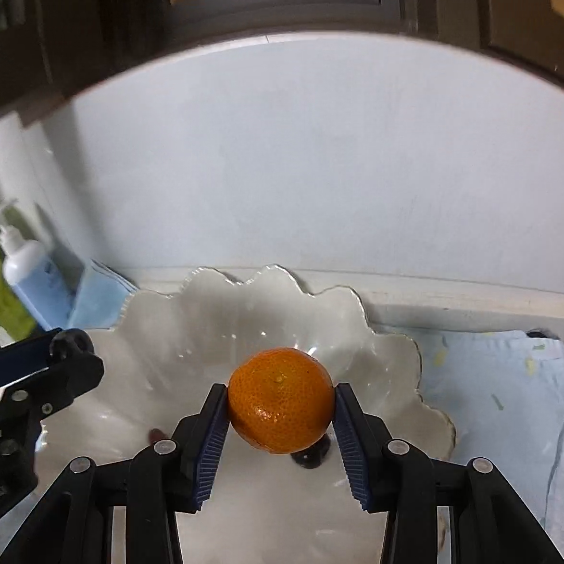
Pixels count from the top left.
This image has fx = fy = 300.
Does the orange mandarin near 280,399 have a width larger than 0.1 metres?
No.
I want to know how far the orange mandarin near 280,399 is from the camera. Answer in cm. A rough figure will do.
10
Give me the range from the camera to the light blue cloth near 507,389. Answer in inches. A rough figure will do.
8
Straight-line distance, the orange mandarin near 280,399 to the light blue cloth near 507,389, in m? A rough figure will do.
0.22
